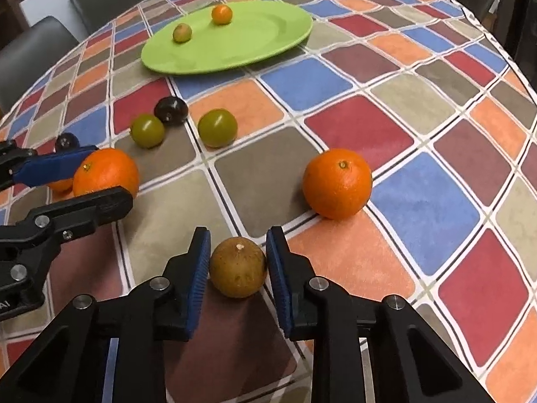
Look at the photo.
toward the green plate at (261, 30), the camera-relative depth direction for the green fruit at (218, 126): farther
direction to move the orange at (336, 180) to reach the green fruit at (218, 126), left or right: left
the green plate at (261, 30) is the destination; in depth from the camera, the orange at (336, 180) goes farther
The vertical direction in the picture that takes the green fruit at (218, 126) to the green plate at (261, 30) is up.
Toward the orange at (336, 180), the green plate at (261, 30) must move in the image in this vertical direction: down.
